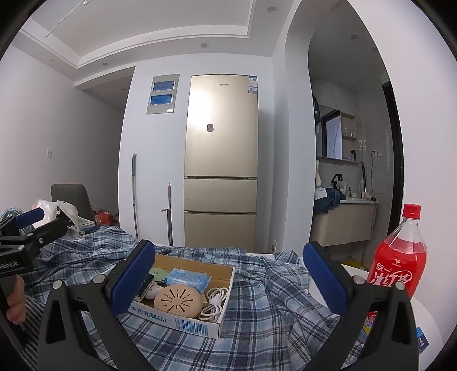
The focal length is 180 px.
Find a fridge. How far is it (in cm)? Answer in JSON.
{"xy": [222, 115], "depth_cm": 118.6}
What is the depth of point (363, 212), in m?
1.286
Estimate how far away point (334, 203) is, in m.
1.249
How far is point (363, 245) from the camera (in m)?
1.591
